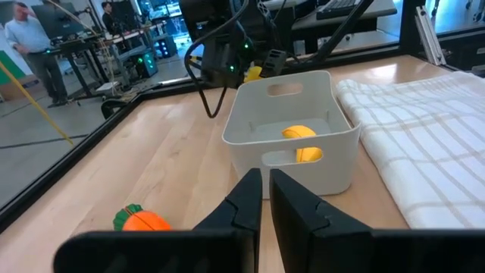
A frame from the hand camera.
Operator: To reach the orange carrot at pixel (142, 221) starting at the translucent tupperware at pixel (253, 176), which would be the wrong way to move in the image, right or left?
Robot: right
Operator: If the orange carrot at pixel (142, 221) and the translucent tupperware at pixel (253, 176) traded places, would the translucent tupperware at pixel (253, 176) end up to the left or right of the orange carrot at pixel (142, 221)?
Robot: left
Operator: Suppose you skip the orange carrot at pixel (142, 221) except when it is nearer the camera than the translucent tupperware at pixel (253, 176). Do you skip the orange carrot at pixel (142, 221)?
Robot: yes
